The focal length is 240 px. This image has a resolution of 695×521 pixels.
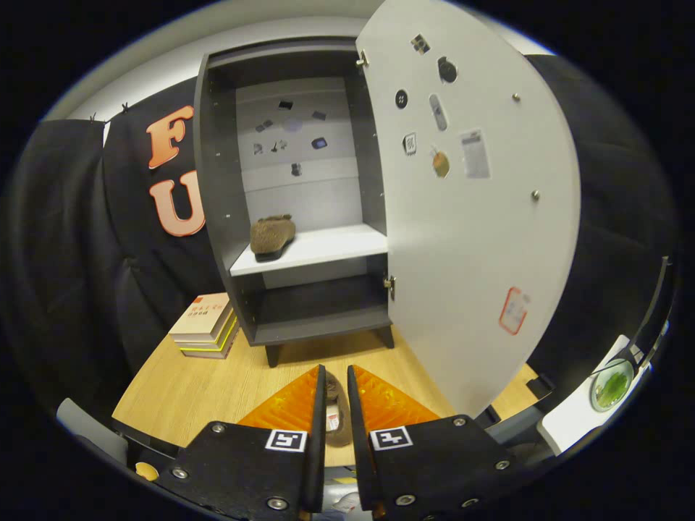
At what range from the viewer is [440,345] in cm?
31.0

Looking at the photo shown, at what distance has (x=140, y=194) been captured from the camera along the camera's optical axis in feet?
2.129

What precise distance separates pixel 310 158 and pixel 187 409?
0.830 meters

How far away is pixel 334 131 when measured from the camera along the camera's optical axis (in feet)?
2.017

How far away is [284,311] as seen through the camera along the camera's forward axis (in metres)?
0.571

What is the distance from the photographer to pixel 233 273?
0.415 m

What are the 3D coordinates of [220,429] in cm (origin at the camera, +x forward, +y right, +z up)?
(5.6, -4.6, -7.2)

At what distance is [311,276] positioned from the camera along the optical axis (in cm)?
72.6

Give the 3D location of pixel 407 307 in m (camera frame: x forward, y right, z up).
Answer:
(0.410, 0.110, -0.096)

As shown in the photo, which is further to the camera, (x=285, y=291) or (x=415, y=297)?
(x=285, y=291)

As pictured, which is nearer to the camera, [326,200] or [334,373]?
[334,373]

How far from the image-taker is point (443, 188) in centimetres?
24.9

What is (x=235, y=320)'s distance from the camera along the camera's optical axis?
64.9 centimetres

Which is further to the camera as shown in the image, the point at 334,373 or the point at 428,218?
the point at 334,373

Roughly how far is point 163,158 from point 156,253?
17.78 inches

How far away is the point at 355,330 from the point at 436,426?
1.434ft

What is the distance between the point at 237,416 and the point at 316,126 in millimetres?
883

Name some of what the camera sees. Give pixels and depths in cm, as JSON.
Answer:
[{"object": "wooden table", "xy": [180, 391], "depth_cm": 39.3}]
